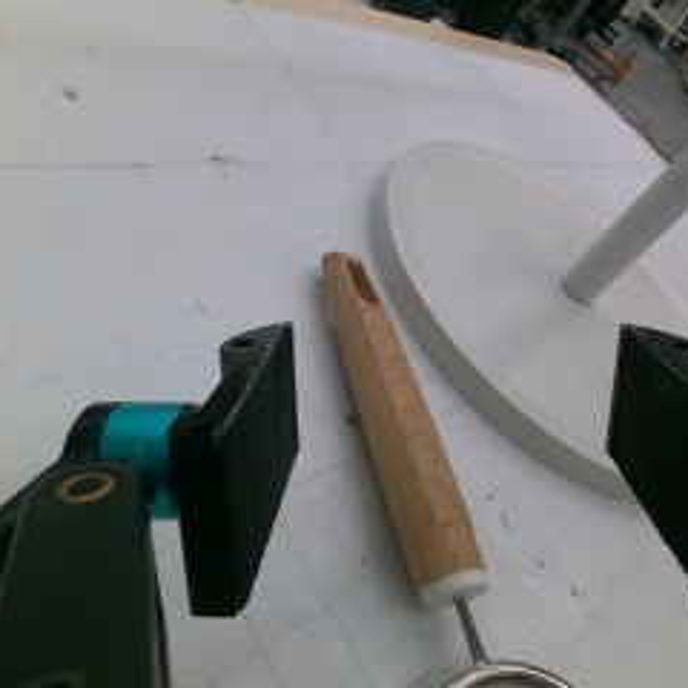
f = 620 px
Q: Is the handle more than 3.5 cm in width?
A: No.
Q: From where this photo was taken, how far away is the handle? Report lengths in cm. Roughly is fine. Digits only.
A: 16
